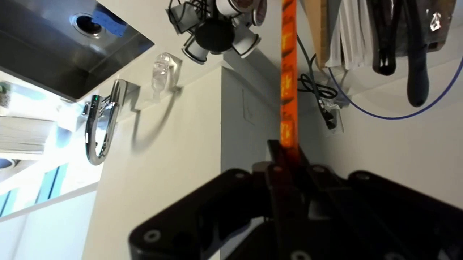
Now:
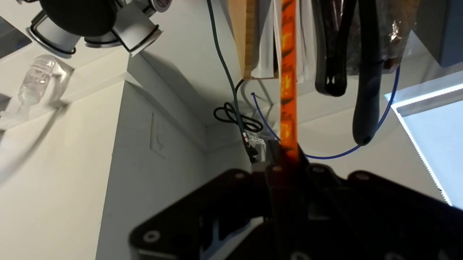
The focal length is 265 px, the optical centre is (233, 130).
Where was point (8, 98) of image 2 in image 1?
[139, 86]
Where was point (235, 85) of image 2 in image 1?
[310, 58]
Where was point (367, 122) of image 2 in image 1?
[418, 90]
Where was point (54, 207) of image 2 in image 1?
[187, 161]
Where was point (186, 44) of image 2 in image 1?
[266, 29]
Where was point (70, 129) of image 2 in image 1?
[187, 107]
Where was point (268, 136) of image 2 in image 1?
[343, 101]
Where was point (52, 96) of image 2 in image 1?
[170, 83]
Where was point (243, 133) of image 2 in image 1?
[319, 100]
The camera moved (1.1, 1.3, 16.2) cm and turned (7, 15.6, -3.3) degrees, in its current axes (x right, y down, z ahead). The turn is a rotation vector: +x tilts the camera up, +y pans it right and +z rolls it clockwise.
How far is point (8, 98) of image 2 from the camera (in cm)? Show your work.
In image 1: (139, 86)
Lens distortion: small
Without the rotation = (139, 86) rotated by (-7, -15.6, 3.3) degrees = (51, 107)
Disparity in x = 51 - 8 = 43 px
Pixels from centre = 51 - 233 = -182 px
Depth = (focal length * move right - pixels from centre * move ahead) / disparity = (265 * 1.1 - (-182) * 16.2) / 43 = (291.5 - (-2948.4)) / 43 = 3239.9 / 43 = 75.3 cm
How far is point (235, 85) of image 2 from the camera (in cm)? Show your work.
In image 1: (310, 58)
Lens distortion: small
Without the rotation = (310, 58) rotated by (-7, -15.6, 3.3) degrees = (238, 96)
Disparity in y = 96 - 85 = 11 px
Pixels from centre = 96 - 130 = -34 px
Depth = (focal length * move down - pixels from centre * move ahead) / disparity = (265 * 1.3 - (-34) * 16.2) / 11 = (344.5 - (-550.8)) / 11 = 895.3 / 11 = 81.4 cm
